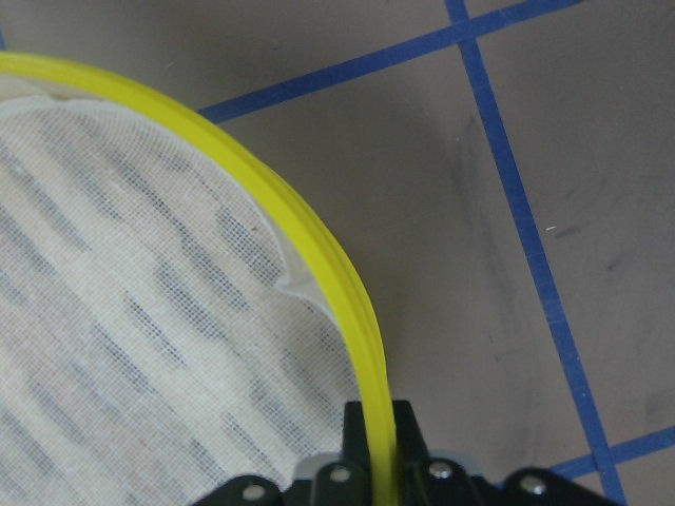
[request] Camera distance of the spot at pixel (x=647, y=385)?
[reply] 253 millimetres
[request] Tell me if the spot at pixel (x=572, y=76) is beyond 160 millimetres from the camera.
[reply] yes
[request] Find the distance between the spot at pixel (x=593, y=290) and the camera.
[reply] 254 millimetres
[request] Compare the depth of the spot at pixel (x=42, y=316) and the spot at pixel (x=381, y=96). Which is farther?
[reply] the spot at pixel (x=381, y=96)
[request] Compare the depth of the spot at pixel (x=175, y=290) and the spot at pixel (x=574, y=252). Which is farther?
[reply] the spot at pixel (x=574, y=252)
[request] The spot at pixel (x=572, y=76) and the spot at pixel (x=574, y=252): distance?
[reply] 93 millimetres
